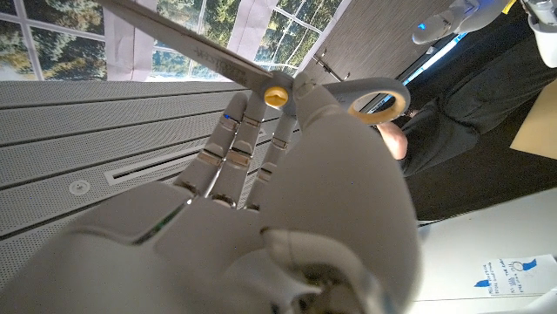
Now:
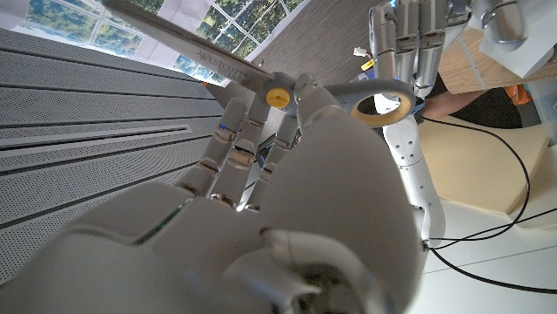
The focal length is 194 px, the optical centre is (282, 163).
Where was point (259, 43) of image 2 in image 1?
[321, 31]
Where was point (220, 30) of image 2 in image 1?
[283, 32]
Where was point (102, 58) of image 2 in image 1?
[196, 87]
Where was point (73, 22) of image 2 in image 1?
[177, 63]
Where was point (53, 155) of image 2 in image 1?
[175, 168]
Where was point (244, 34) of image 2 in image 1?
[305, 27]
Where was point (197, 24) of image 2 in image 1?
[263, 33]
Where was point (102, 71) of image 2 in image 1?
[197, 97]
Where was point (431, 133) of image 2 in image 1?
out of view
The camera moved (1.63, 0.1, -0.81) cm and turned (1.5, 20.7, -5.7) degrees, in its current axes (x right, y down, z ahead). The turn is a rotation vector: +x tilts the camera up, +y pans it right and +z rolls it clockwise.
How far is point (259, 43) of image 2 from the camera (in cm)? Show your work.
Match in image 1: (321, 31)
Lens distortion: small, but non-square pixels can throw off triangulation
Estimated depth ≈ 101.1 cm
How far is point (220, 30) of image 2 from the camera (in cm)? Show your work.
Match in image 1: (283, 32)
Lens distortion: small, but non-square pixels can throw off triangulation
Estimated depth ≈ 78.2 cm
